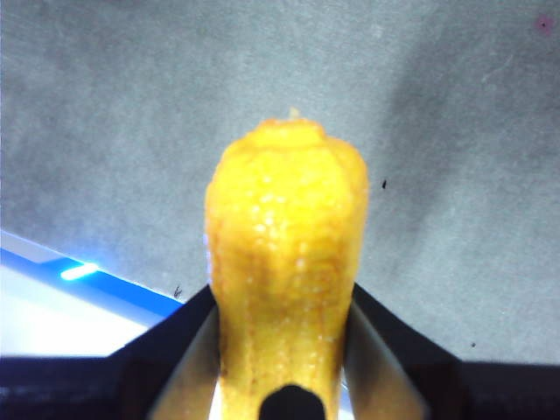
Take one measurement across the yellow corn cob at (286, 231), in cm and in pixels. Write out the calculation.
Physical span ≈ 7.0 cm
Endpoints: (286, 121), (286, 383)
Span in the image = 383 − 121 = 262 px
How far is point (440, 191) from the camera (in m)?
0.262
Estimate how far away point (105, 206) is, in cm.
28.2
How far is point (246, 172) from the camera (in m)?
0.096
